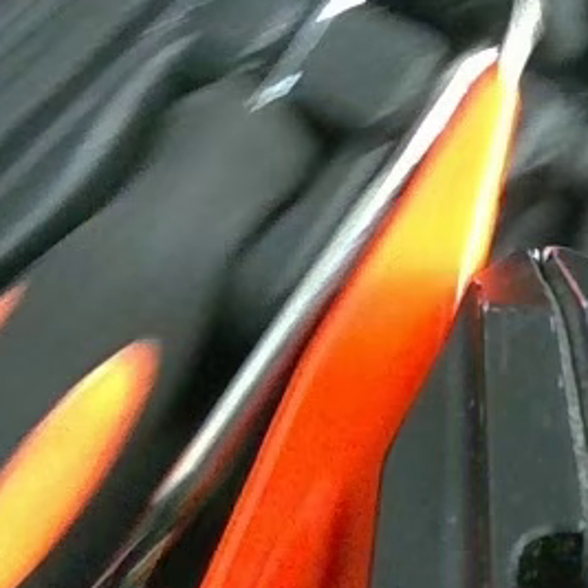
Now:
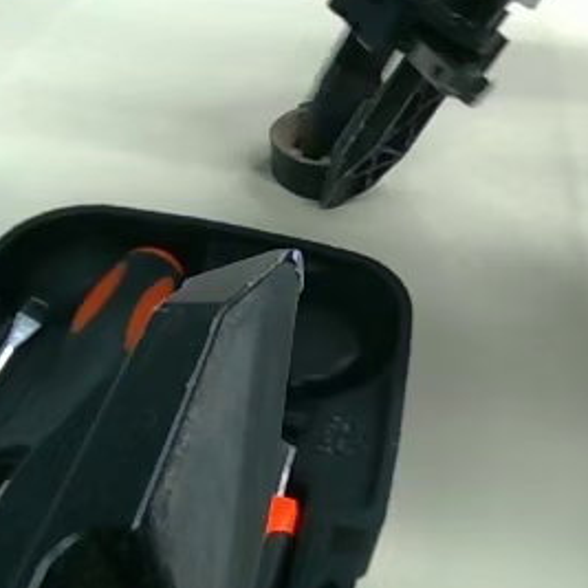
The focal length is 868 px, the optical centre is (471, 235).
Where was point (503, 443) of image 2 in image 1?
out of view
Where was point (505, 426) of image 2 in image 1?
out of view
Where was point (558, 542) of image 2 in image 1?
out of view
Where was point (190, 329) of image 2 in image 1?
on the gripper
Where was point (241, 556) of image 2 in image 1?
on the gripper
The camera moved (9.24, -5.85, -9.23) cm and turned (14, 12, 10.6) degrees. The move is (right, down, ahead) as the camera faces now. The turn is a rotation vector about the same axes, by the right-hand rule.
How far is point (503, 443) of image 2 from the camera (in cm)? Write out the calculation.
In image 1: out of view, so can't triangulate
Depth ≈ 27.1 cm
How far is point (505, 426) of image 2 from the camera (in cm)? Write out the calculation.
In image 1: out of view, so can't triangulate
Depth ≈ 27.7 cm
